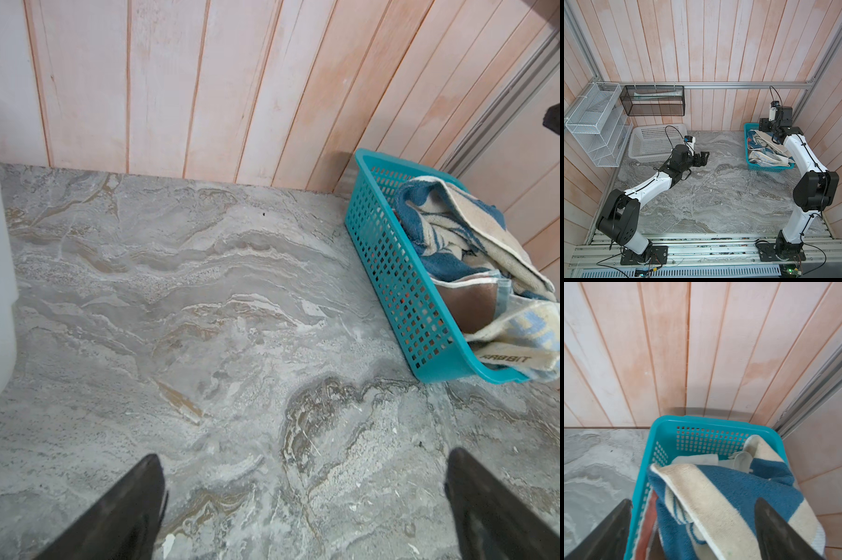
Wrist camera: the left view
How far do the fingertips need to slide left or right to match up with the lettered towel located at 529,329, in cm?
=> Close to 22.7 cm right.
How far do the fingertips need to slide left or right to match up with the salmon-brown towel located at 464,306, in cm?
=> Close to 19.2 cm right.
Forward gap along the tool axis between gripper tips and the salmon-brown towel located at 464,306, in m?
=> It's 0.258 m.
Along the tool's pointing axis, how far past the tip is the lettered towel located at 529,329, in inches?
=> Approximately 7.7 in.
